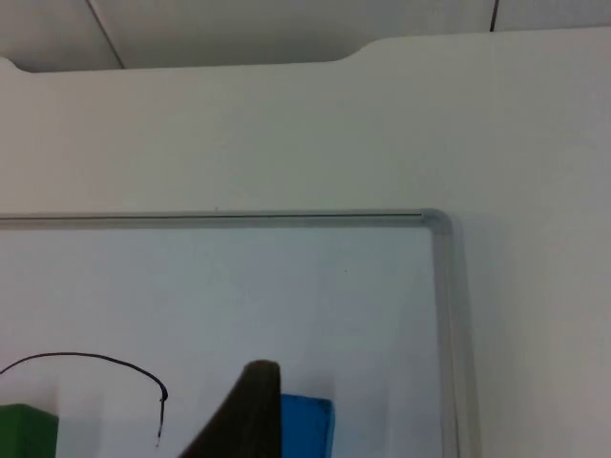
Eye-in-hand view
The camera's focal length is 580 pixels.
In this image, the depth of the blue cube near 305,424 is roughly 14.3in.
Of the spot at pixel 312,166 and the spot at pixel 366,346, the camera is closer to the spot at pixel 366,346.
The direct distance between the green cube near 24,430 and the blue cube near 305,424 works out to 7.6in.
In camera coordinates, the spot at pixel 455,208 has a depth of 19.3in.
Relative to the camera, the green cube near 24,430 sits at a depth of 15.5in.
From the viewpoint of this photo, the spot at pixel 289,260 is 18.9in away.
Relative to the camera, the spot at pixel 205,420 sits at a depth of 16.7in.
